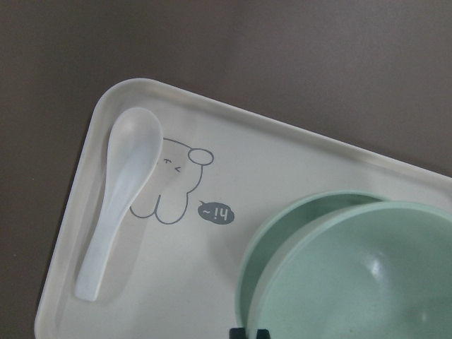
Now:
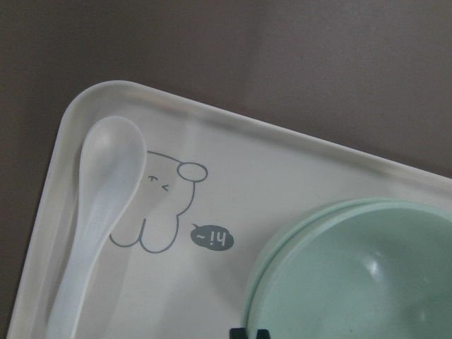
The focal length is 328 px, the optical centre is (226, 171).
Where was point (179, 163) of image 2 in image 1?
[190, 149]
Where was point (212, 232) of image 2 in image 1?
[216, 208]
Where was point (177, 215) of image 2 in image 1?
[187, 193]
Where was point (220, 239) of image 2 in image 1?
[223, 214]
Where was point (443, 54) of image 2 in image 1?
[423, 59]
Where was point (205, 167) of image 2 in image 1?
[211, 153]
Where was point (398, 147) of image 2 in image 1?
[380, 141]
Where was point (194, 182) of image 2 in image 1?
[202, 165]
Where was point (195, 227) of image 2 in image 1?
[201, 204]
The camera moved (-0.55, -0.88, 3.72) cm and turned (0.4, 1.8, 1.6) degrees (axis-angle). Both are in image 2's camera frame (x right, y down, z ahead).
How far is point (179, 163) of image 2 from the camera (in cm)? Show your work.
In image 1: (190, 149)
Lens distortion: small
Corrected for the turn = (190, 149) rotated by (-0.4, -1.8, -1.6) degrees = (179, 152)
Parallax in y = 152 - 163 = -11 px
Pixels from centre = 152 - 171 = -19 px
Depth = (focal length * move down - pixels from centre * move ahead) / parallax = (328 * (-0.88) - (-19) * 3.72) / (-11) = (-288.64 - (-70.68)) / (-11) = -217.96 / (-11) = 19.8 cm
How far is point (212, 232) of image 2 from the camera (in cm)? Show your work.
In image 1: (216, 208)
Lens distortion: small
Corrected for the turn = (216, 208) rotated by (-0.4, -1.8, -1.6) degrees = (207, 211)
Parallax in y = 211 - 232 = -21 px
Pixels from centre = 211 - 171 = 40 px
Depth = (focal length * move down - pixels from centre * move ahead) / parallax = (328 * (-0.88) - 40 * 3.72) / (-21) = (-288.64 - 148.8) / (-21) = -437.44 / (-21) = 20.8 cm
